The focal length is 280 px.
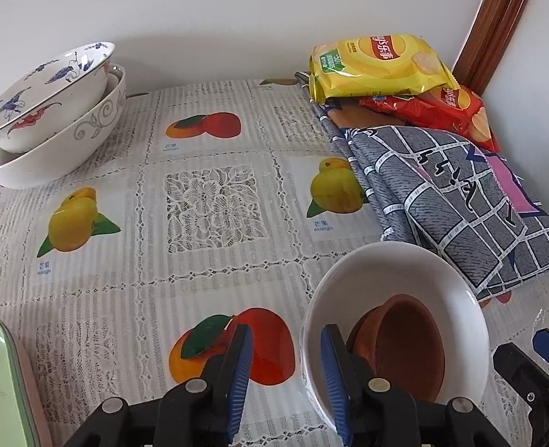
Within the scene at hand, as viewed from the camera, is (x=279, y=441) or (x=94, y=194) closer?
(x=279, y=441)

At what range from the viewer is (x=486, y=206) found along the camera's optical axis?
24.4 cm

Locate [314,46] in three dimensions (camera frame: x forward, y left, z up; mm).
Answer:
(374, -57, 278)

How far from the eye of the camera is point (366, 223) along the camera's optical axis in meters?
0.243

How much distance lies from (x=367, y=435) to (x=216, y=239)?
180 millimetres

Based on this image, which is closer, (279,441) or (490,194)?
(279,441)

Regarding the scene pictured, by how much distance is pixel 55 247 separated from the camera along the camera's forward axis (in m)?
0.193

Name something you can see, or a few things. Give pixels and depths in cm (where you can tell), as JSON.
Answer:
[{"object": "brown clay bowl", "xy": [410, 346], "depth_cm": 13.6}, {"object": "patterned bowl", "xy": [44, 90]}, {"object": "yellow chip bag", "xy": [378, 67], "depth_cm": 28.6}, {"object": "folded grey checked cloth", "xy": [451, 200]}, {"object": "larger white bowl", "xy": [71, 140], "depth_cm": 19.8}]

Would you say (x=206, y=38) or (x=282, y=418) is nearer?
(x=282, y=418)

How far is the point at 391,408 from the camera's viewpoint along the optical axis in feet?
0.193

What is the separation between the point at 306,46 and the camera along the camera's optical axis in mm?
371

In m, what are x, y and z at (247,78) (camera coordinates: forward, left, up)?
(0.392, 0.043, 0.226)

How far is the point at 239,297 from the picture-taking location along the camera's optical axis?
19.1 cm

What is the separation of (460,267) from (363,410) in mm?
147

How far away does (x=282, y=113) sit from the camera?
0.331 m

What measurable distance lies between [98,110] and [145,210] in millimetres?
110

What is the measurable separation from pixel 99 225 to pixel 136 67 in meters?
0.261

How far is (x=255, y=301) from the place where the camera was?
191mm
